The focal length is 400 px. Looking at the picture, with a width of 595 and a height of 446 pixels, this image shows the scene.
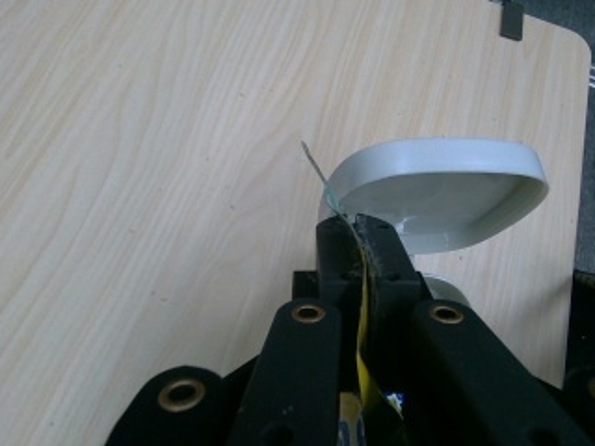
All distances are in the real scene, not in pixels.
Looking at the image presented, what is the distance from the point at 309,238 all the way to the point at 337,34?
0.190 m

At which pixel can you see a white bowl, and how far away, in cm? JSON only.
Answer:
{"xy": [441, 190], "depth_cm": 13.9}

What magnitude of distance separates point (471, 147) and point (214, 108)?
242 millimetres

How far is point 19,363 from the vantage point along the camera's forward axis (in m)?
0.247

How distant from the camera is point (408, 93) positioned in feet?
1.107

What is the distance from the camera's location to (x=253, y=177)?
30.0 centimetres

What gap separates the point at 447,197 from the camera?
14.6 centimetres

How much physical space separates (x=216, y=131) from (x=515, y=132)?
250 millimetres

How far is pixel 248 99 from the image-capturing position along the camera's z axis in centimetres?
32.2

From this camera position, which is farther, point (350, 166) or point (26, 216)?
point (26, 216)

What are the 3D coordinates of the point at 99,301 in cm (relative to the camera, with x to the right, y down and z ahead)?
(-12.7, 5.1, 26.3)

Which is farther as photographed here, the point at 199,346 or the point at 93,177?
the point at 93,177

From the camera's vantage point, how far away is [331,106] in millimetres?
327

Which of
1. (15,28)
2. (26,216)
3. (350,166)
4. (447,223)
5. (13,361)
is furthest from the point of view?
(15,28)

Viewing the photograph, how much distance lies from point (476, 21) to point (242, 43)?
0.222 meters

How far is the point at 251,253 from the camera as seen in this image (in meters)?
0.281

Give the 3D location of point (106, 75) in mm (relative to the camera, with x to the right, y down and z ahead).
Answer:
(-148, -115, 318)

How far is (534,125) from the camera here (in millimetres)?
339
